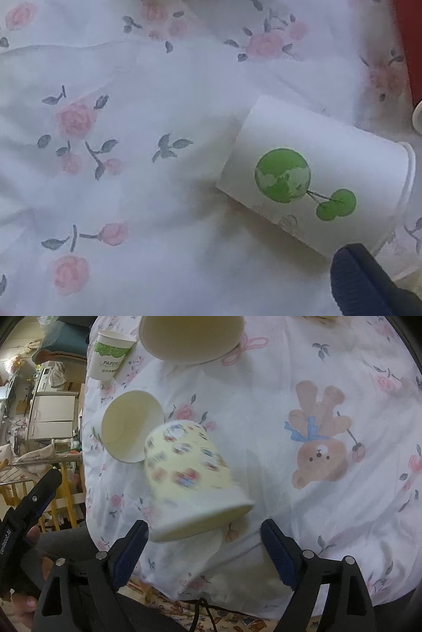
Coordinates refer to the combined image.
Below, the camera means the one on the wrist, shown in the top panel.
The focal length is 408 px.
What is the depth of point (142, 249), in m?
0.200
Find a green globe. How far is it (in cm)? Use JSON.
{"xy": [281, 175], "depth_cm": 17.0}
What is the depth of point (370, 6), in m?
0.268
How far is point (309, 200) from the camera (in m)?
0.166
